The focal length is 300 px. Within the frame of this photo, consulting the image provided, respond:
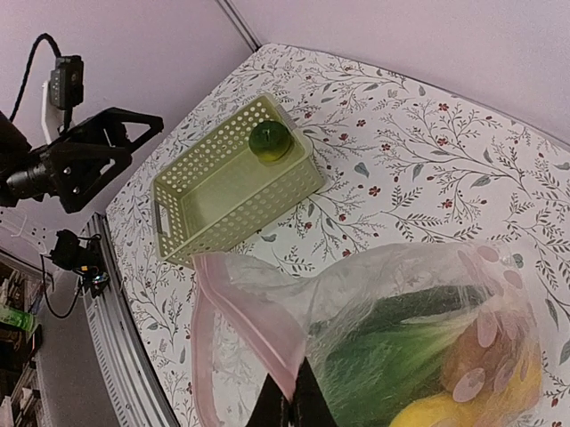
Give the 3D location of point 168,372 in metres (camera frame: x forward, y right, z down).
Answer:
(0.436, -0.198, 0.270)

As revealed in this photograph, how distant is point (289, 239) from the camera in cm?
45.5

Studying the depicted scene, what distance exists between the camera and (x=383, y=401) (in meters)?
0.230

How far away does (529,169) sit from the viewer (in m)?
0.323

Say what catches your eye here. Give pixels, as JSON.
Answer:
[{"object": "pale pink zipper strip", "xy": [253, 316]}]

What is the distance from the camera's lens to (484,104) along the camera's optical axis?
1.368 feet

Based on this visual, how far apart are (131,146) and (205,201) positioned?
259mm

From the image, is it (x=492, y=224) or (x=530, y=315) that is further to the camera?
(x=492, y=224)

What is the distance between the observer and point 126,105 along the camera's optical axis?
0.739 metres

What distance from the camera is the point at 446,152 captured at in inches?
15.68

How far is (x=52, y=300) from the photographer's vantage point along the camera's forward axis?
74.5 centimetres

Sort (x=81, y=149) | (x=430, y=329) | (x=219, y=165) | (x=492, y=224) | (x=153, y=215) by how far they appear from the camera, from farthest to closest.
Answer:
(x=219, y=165), (x=153, y=215), (x=492, y=224), (x=430, y=329), (x=81, y=149)

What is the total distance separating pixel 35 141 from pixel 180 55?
478 millimetres

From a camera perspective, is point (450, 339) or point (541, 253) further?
point (541, 253)

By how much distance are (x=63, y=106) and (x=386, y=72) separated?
1.765 feet

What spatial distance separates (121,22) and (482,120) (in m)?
0.845

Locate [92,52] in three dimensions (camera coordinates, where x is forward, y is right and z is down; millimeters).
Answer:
(601, -504, -415)

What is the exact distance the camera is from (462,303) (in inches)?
10.46
